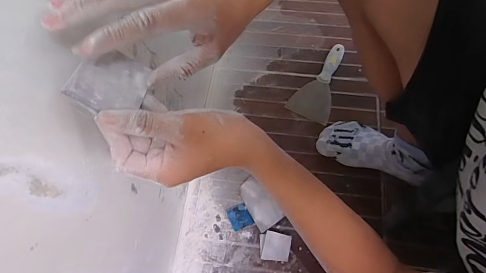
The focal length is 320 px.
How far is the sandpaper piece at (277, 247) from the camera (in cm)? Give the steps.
Edge pixels: (275, 231), (275, 261)
Physical span parallel to the image plane ≈ 5.5 cm
Apparent span = 261 - 231 = 30 px
Distance = focal length · physical span / apparent span = 320 · 5.5 / 30 = 58.7 cm
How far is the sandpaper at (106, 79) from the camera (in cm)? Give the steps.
Edge pixels: (61, 89), (147, 89)
Physical span parallel to the image plane ≈ 7.0 cm
Apparent span = 147 - 61 = 86 px
Distance = focal length · physical span / apparent span = 320 · 7.0 / 86 = 26.0 cm
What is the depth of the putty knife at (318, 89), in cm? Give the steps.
Edge pixels: (339, 43), (305, 118)
Physical span parallel to the image plane ≈ 19.1 cm
Apparent span = √((339 - 305)² + (118 - 43)²) = 82 px
Distance = focal length · physical span / apparent span = 320 · 19.1 / 82 = 74.5 cm
